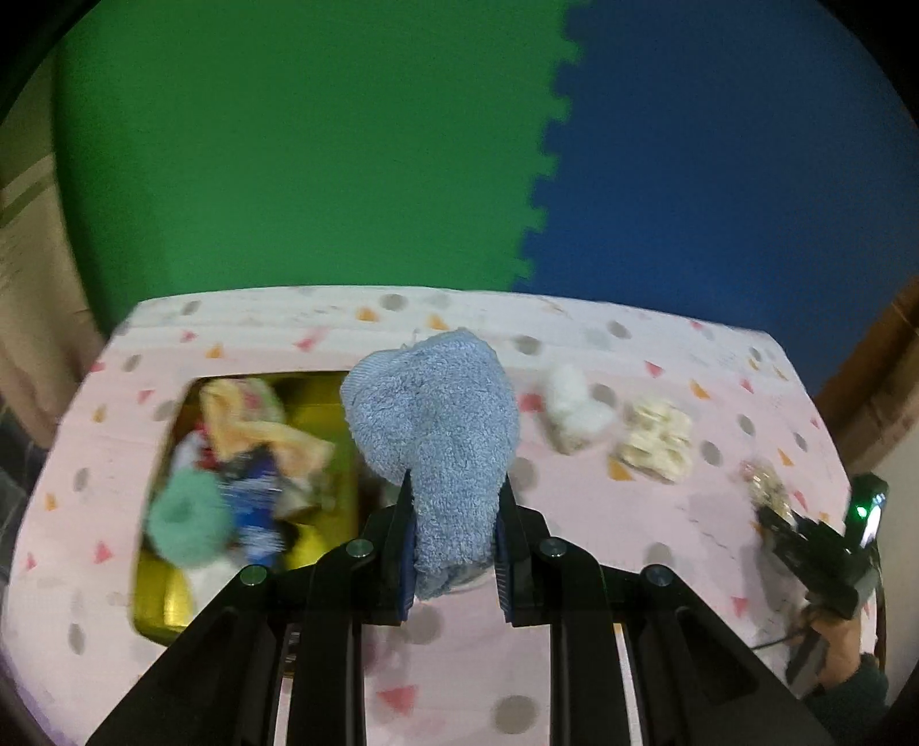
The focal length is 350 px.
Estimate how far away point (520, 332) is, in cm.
41.0
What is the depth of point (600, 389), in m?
0.37
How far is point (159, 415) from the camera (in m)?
0.29
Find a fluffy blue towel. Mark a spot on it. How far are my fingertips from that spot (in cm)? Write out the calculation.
Where the fingertips would meet: pixel (456, 481), depth: about 13.1 cm
Fluffy blue towel: pixel (432, 407), depth: about 12.3 cm
Forward = object depth - fingertip depth = 12.3 - 13.1 = -0.8 cm
Right of the fingertips: about -0.8 cm
Down from the fingertips: about -2.9 cm
Total distance = sqrt(forward^2 + right^2 + down^2) = sqrt((-0.8)^2 + (-0.8)^2 + (-2.9)^2) = 3.1 cm
